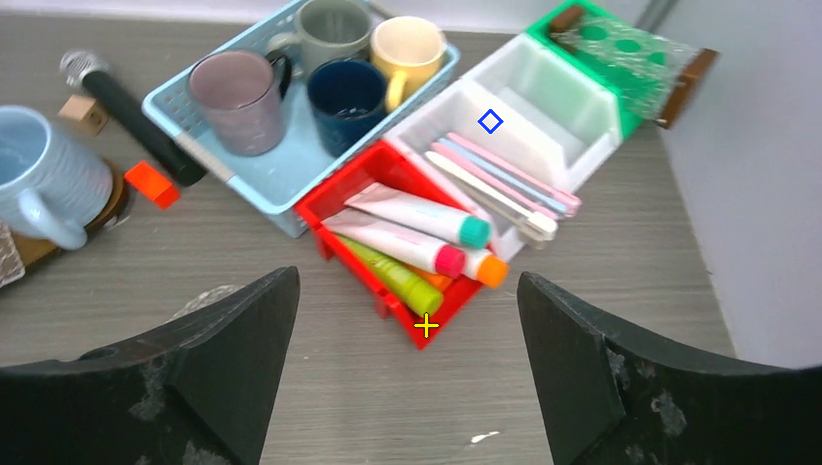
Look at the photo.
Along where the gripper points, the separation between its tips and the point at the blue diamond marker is 31.7 cm.
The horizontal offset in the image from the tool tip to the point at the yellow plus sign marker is 1.5 cm to the right.
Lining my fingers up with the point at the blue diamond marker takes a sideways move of 8.9 cm to the right.
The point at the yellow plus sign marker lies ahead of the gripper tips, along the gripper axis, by 10.2 cm.
